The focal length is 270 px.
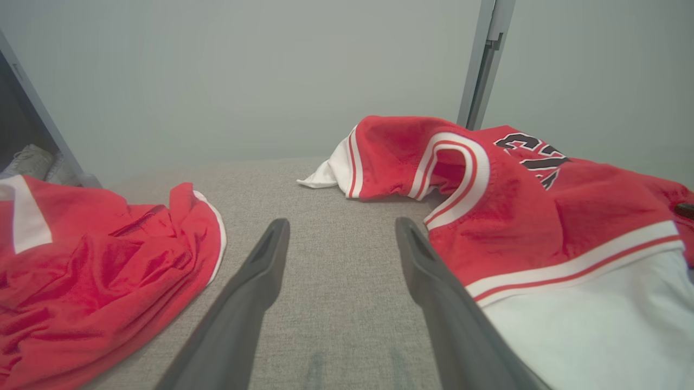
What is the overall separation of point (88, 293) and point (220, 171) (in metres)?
0.219

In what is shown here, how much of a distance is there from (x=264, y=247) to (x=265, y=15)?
56.0 centimetres

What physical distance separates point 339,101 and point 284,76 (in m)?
0.127

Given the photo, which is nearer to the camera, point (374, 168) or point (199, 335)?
point (199, 335)

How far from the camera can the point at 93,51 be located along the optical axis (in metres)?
0.476

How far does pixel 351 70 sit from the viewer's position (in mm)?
556

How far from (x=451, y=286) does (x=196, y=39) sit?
629 millimetres

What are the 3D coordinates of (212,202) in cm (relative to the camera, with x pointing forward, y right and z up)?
(28.3, -14.6, 0.5)

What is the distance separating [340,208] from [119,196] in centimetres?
20.8

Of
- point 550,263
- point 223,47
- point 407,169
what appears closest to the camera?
point 550,263

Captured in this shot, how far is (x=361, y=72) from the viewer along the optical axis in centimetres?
56.0

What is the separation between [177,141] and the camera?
597 millimetres

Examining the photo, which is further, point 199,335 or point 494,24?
point 494,24

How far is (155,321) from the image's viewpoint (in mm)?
161

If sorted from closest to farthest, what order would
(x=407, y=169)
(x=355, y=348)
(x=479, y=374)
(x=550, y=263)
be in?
1. (x=479, y=374)
2. (x=355, y=348)
3. (x=550, y=263)
4. (x=407, y=169)

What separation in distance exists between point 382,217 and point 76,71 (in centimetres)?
68.0

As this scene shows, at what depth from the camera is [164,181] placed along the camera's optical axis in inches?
13.27

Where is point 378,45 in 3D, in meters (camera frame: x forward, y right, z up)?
(0.535, 0.064, 0.331)

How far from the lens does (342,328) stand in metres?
0.167

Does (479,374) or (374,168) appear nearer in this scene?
(479,374)

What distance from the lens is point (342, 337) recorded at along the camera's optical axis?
163mm

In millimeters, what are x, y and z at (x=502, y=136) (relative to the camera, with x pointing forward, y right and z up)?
(312, 184, 85)

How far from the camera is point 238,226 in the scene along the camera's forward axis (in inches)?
9.67
